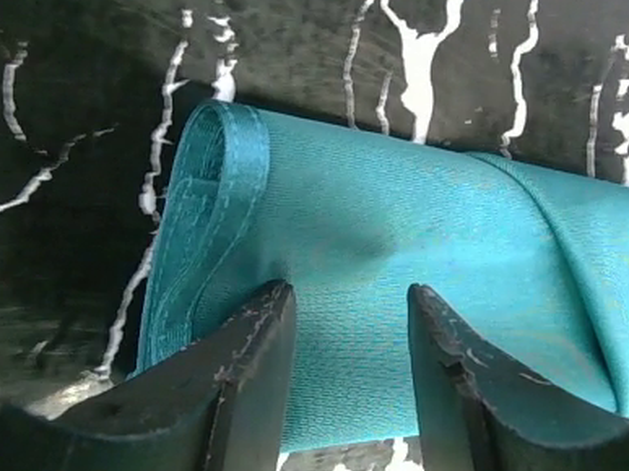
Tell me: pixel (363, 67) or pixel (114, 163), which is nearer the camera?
pixel (114, 163)

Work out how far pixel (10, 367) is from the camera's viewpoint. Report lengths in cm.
13.2

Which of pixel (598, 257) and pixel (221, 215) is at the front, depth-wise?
pixel (221, 215)

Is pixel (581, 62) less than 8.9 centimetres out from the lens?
no

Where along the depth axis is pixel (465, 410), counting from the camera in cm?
7.4

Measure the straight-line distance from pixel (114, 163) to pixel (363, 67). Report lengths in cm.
6.1

